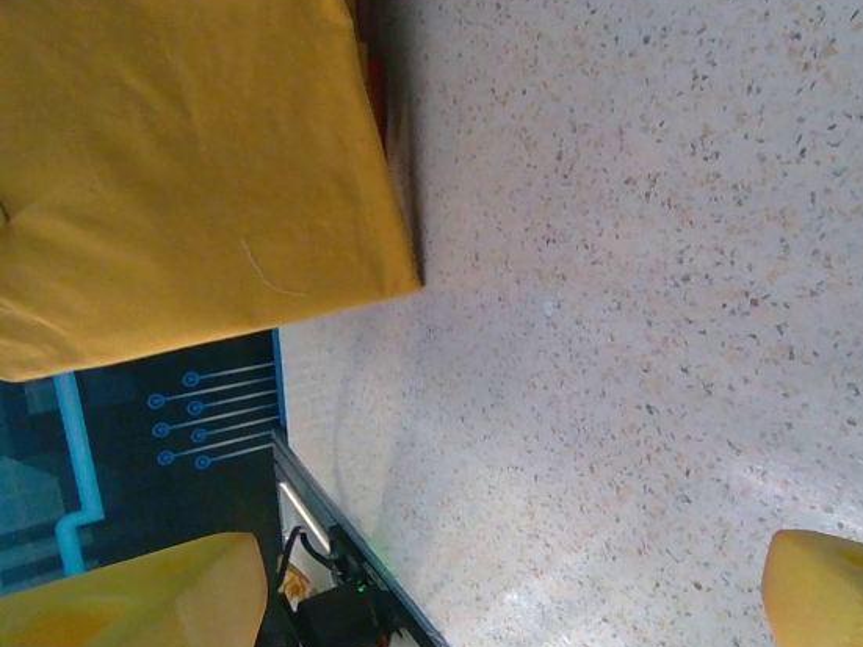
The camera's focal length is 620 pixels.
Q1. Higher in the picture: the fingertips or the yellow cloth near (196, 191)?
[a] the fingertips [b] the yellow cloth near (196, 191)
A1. b

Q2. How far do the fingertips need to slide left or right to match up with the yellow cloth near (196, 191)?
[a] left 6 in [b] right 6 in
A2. a

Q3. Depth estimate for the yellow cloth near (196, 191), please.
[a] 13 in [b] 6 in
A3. a

